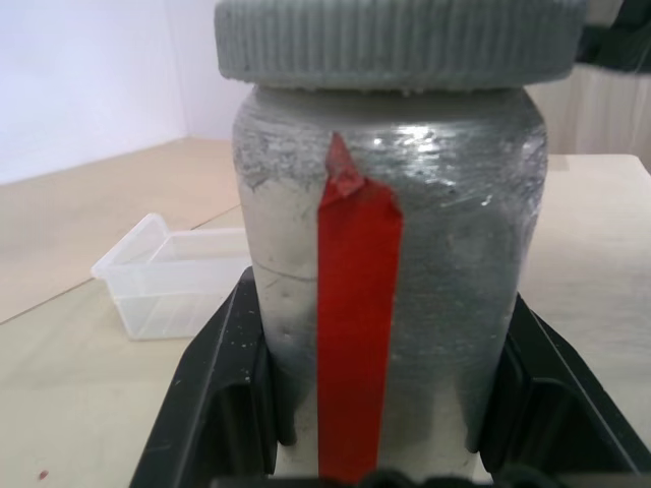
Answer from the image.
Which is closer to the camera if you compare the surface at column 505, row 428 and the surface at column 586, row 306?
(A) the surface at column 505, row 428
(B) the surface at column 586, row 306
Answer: (A)
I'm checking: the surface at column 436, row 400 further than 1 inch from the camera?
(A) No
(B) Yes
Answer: (B)
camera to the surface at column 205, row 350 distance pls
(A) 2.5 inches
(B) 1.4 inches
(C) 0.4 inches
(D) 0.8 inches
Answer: (A)
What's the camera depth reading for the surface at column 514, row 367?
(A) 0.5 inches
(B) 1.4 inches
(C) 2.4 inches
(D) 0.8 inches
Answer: (C)
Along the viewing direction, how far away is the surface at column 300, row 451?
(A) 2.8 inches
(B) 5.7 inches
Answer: (A)
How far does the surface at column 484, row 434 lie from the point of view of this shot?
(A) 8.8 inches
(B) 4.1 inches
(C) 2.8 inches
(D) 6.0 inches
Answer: (C)
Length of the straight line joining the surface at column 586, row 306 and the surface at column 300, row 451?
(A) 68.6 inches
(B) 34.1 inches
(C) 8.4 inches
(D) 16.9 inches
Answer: (C)
